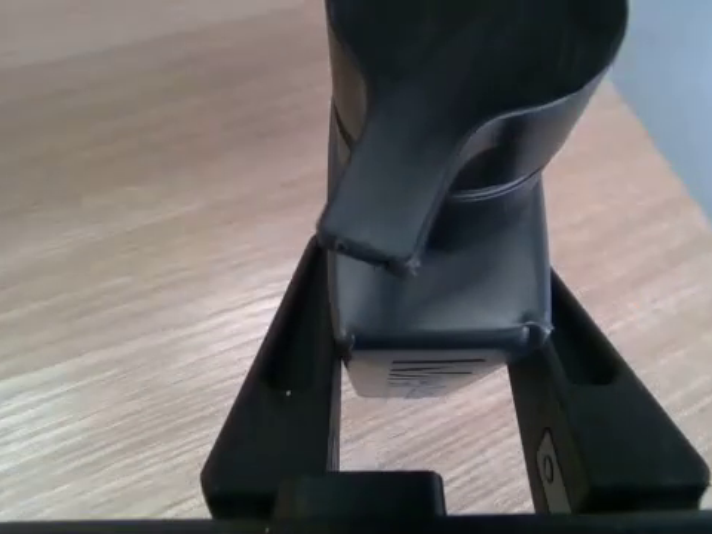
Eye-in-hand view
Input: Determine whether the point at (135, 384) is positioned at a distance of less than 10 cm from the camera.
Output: nope
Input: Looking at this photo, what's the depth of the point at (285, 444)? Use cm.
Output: That's 7.1 cm.
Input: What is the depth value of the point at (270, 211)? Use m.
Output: I'd say 0.234 m.
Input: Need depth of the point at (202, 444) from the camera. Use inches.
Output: Depth: 7.7 in.
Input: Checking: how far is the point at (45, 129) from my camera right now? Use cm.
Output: 23.7 cm, roughly.
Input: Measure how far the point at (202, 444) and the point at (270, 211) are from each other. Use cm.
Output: I'd say 10.8 cm.
